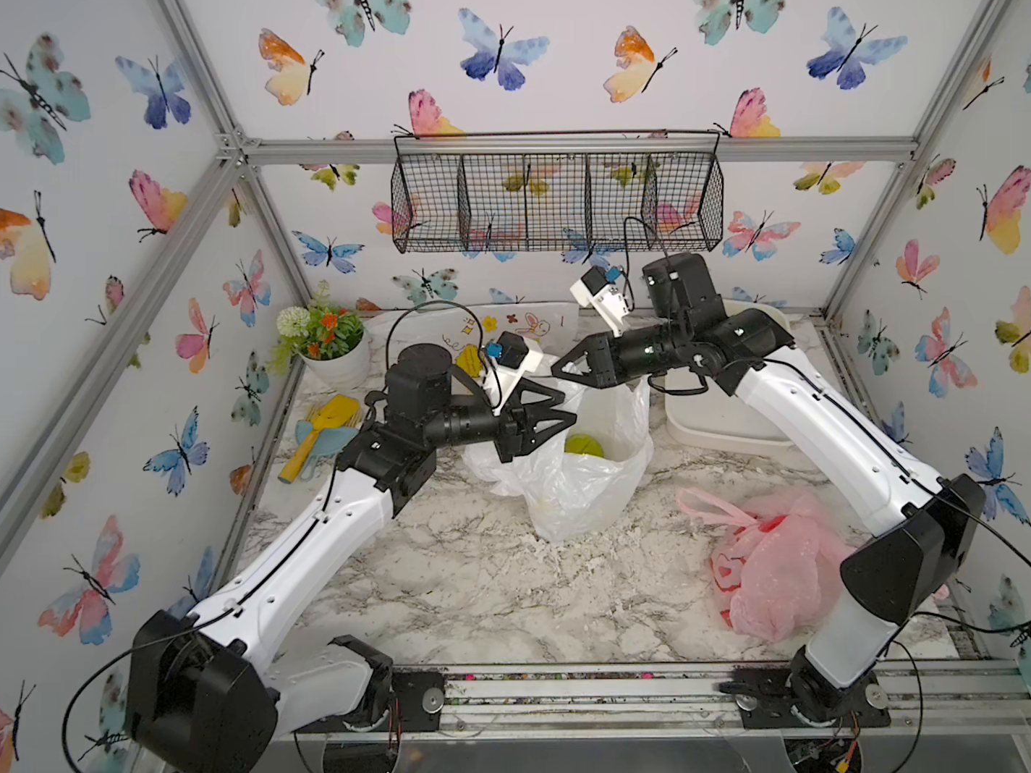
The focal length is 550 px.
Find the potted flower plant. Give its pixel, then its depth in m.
(325, 337), 0.976 m
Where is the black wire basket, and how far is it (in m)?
(464, 192), 0.997 m
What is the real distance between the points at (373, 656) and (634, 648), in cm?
37.4
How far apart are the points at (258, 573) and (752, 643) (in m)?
0.692
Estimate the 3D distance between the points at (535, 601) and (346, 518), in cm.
44.1
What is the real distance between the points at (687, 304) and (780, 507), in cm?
37.4
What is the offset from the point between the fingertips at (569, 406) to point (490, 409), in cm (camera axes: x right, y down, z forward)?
-9.4, -0.1, -5.8
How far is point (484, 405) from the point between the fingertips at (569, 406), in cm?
11.7
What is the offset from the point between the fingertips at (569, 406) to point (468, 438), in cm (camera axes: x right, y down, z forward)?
-12.0, 3.3, -6.0
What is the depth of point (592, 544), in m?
0.898
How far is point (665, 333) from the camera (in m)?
0.626
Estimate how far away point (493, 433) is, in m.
0.636
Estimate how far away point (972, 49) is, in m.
0.818
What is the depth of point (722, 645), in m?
0.805
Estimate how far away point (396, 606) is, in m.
0.839
